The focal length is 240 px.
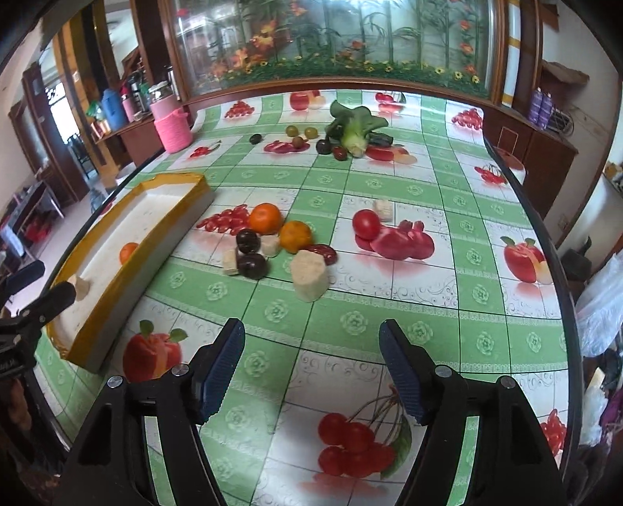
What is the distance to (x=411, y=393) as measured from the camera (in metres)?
0.068

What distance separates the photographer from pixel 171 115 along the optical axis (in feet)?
1.349

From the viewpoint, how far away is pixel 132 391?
58 mm

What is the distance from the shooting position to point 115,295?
0.588 ft

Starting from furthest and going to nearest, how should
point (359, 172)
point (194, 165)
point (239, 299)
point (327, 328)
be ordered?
point (194, 165)
point (359, 172)
point (239, 299)
point (327, 328)

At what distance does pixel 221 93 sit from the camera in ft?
3.514

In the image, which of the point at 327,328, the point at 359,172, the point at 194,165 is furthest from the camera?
the point at 194,165

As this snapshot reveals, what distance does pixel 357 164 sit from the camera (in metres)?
0.347

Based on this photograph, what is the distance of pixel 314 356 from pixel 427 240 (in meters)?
0.168

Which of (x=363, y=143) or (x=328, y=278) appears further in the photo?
(x=363, y=143)

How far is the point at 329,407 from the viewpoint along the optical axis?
0.483ft

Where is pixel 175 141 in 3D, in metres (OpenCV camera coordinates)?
(-0.320, -0.266, 0.461)

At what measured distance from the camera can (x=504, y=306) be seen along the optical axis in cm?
17.8

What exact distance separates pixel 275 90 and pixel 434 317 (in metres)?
1.268

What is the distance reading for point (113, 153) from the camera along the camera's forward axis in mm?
1436

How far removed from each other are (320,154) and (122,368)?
405 mm

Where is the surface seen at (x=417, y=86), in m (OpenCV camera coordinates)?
(0.507, -0.802, 0.872)

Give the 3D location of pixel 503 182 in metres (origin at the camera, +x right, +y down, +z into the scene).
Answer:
(0.329, -0.122, 0.304)

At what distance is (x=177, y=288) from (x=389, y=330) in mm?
219

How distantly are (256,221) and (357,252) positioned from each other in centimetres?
10.9

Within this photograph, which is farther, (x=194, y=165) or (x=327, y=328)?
(x=194, y=165)

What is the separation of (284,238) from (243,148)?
29.9 cm

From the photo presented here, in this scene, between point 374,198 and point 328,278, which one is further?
point 374,198
